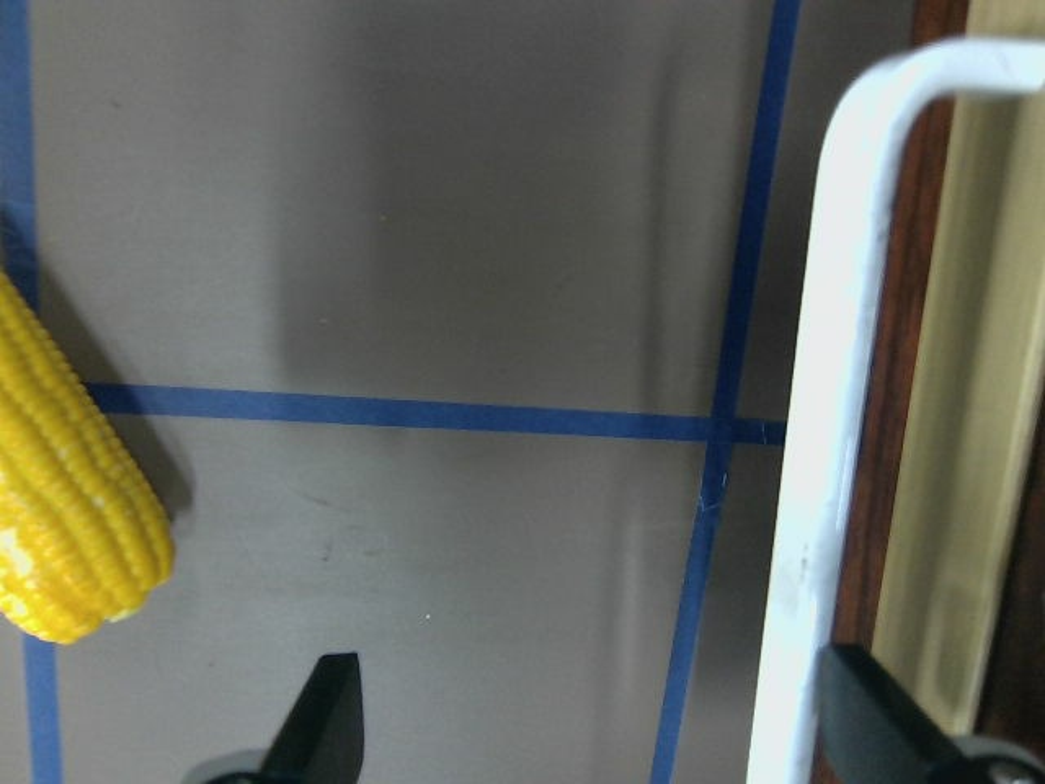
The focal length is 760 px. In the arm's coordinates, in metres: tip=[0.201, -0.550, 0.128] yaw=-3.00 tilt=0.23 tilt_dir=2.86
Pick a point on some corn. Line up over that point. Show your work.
Corn: at (85, 543)
Going straight down, the gripper lands at: (490, 478)
Gap right in the image ~ -0.132 m
Gap up in the image ~ -0.001 m
Image right, in the arm's axes = (cos(yaw), sin(yaw)) = (cos(-3.00), sin(-3.00)) = (-0.990, -0.141)
Image up, in the arm's axes = (-sin(yaw), cos(yaw)) = (0.141, -0.990)
Move = gap right * image right + gap up * image up = -0.132 * (-0.990, -0.141) + (-0.001) * (0.141, -0.990) = (0.131, 0.020) m
New position = tip + move = (0.201, -0.550) + (0.131, 0.020) = (0.332, -0.530) m
Distance to move = sqrt(0.131**2 + 0.020**2) = 0.133 m
Already lined up (within 0.02 m)? 0.133 >= 0.02, so no
